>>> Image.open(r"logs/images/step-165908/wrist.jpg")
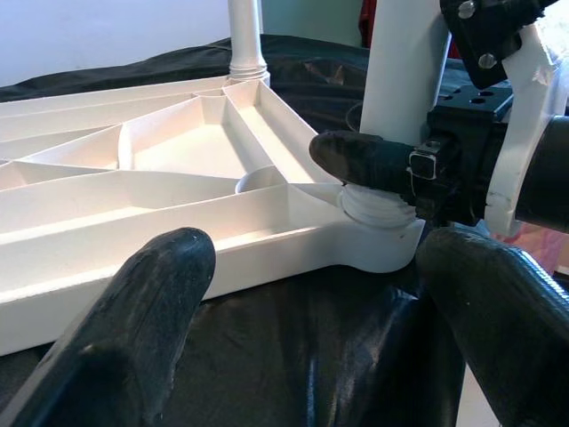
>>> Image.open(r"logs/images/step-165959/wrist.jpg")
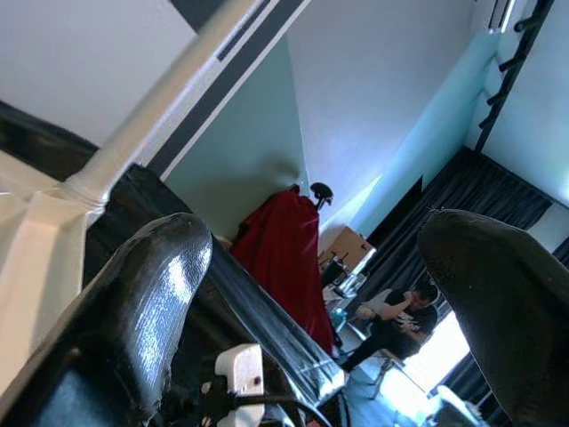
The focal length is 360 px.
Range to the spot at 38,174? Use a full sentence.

The camera depth at the spot at 38,174 is 18.5 inches.

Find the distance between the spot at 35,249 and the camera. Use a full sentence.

The camera is separated from the spot at 35,249 by 13.8 inches.

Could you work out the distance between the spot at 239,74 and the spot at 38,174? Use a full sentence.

The distance separating the spot at 239,74 and the spot at 38,174 is roughly 24.0 inches.

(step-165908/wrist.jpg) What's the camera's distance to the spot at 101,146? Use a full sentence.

By my estimate, the spot at 101,146 is 12.5 inches from the camera.

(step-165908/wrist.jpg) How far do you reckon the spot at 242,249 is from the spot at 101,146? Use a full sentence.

The distance from the spot at 242,249 to the spot at 101,146 is 8.0 inches.

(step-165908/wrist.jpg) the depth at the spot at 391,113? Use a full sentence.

The image puts the spot at 391,113 at a depth of 6.8 inches.

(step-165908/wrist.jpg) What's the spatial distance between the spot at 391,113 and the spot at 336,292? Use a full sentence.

A straight line from the spot at 391,113 to the spot at 336,292 would be 3.9 inches long.

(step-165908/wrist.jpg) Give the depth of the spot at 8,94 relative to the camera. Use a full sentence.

Seen from the camera, the spot at 8,94 lies at a depth of 18.4 inches.

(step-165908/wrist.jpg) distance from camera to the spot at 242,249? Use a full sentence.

The spot at 242,249 has a depth from the camera of 7.5 inches.

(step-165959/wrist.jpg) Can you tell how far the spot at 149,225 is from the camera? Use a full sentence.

The distance from the camera to the spot at 149,225 is 3.2 inches.

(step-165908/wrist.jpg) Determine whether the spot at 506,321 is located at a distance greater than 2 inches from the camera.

Yep

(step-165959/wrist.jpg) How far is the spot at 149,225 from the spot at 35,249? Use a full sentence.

Measured in 3D, the distance from the spot at 149,225 to the spot at 35,249 is 13.6 inches.

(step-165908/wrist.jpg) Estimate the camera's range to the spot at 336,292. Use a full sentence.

The spot at 336,292 is at a depth of 8.0 inches.

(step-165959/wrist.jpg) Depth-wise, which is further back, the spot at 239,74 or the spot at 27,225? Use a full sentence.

Of the spot at 239,74 and the spot at 27,225, the more remote from the camera is the spot at 239,74.

